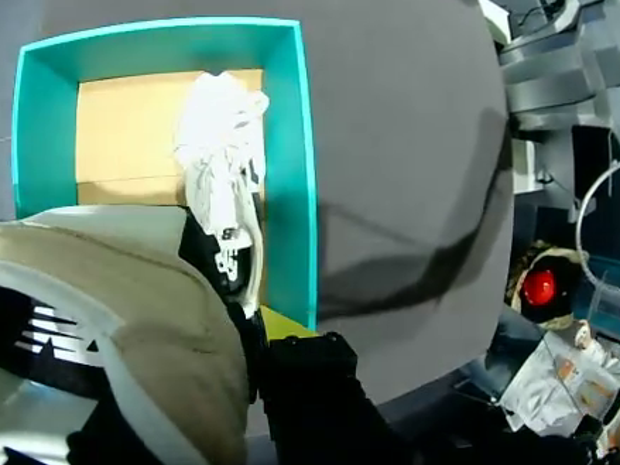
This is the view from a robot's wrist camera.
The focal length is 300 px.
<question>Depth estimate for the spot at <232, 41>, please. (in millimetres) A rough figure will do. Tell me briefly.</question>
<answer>Looks like 271 mm.</answer>
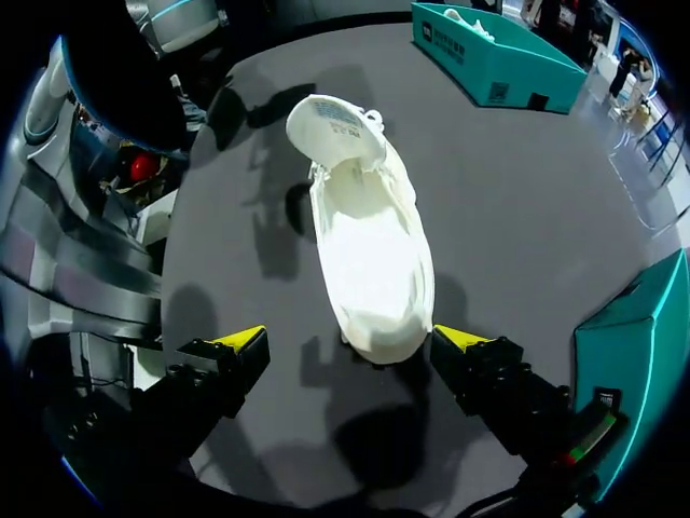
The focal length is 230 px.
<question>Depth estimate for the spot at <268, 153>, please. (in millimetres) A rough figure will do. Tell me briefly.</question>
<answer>Looks like 345 mm.</answer>
